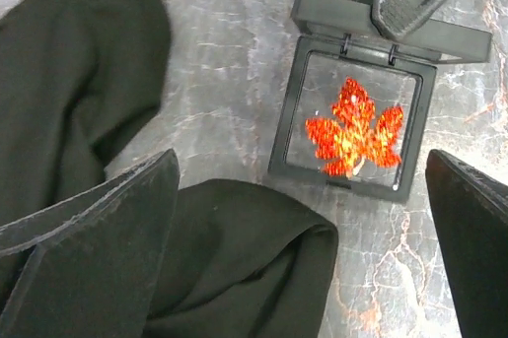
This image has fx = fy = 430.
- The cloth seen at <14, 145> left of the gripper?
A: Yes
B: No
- A
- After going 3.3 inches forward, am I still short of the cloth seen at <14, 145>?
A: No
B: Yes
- A
